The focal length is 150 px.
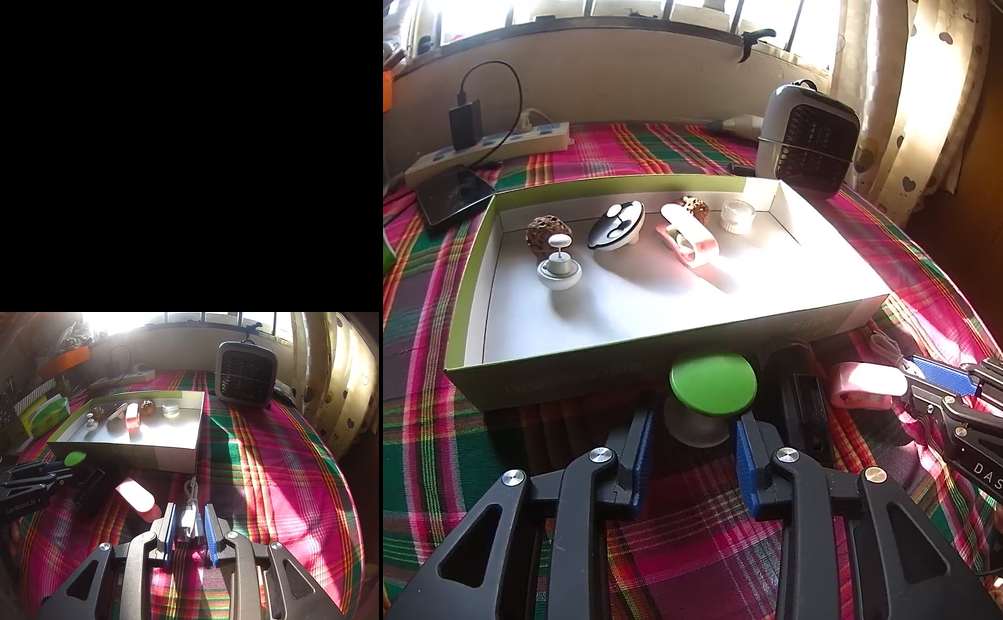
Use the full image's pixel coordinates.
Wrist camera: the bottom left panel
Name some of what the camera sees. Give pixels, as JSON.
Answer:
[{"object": "bundled white cable", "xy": [190, 518]}]

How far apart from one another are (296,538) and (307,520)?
29 mm

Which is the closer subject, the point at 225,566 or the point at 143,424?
the point at 225,566

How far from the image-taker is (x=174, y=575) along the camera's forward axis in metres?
0.09

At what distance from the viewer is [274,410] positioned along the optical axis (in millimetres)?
270

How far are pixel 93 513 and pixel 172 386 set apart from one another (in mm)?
343

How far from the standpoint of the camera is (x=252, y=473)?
0.506 feet

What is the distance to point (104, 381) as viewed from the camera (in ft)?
1.28

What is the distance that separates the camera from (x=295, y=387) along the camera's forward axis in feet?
1.11

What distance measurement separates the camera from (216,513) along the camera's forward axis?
127mm

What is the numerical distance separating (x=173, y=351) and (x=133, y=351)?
174 millimetres

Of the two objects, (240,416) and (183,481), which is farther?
(240,416)

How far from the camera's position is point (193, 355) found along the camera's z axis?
1.418 feet

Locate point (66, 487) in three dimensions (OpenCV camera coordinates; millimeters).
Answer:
(-159, 22, 141)

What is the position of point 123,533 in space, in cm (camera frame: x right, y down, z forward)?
(-5.8, 5.6, 11.3)

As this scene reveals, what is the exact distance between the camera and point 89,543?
0.336 feet

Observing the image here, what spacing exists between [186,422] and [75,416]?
21.9 centimetres

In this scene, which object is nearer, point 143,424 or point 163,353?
point 143,424
